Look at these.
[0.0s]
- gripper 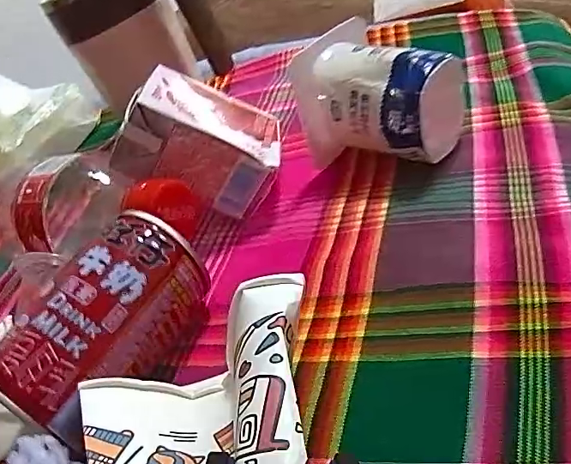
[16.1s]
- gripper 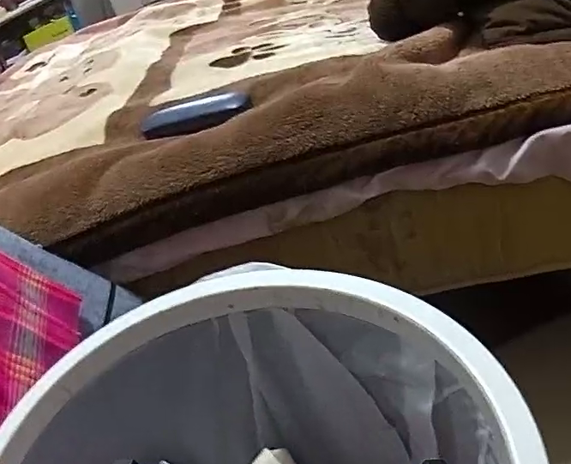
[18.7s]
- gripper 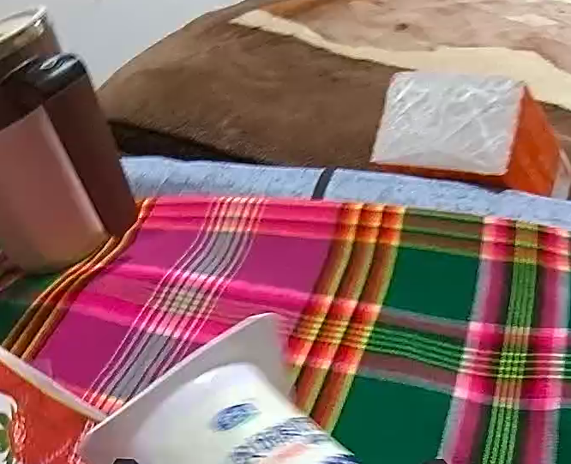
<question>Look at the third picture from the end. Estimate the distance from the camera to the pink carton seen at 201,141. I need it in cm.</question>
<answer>22 centimeters</answer>
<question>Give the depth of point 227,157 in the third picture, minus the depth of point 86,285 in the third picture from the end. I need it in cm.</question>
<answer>34 centimeters</answer>
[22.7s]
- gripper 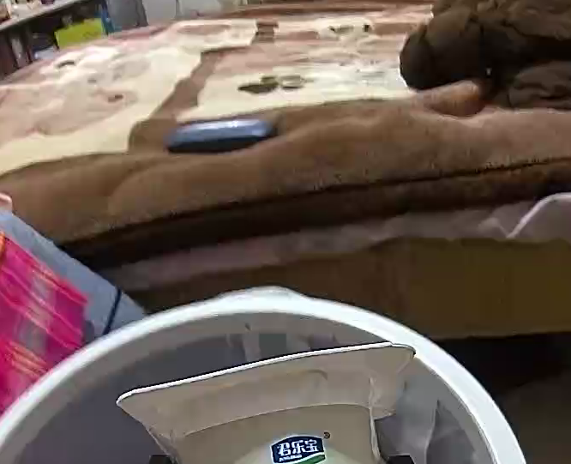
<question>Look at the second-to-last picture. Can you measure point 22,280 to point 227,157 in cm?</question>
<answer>27 centimeters</answer>
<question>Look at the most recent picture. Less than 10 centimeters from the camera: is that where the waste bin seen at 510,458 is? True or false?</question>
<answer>false</answer>
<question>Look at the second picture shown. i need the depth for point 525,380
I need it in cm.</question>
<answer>71 centimeters</answer>
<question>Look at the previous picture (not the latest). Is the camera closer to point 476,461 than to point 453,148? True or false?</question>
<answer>true</answer>
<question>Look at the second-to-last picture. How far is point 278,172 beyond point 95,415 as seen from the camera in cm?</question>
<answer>17 centimeters</answer>
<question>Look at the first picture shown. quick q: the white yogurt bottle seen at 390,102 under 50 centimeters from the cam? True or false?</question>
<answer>true</answer>
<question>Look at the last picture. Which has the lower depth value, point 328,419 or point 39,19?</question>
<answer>point 328,419</answer>
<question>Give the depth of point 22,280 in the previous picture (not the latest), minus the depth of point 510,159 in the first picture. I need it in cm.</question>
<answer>6 centimeters</answer>
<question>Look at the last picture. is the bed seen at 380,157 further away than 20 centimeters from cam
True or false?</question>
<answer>true</answer>
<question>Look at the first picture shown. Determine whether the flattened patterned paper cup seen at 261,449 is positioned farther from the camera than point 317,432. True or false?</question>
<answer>false</answer>
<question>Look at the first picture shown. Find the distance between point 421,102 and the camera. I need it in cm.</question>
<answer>20 centimeters</answer>
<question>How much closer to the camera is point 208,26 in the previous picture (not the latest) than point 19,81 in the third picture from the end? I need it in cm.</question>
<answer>59 centimeters</answer>
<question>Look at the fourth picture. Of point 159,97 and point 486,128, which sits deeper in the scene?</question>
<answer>point 159,97</answer>
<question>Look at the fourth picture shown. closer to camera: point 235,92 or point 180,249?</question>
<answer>point 180,249</answer>
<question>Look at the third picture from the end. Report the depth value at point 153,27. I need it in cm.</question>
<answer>129 centimeters</answer>
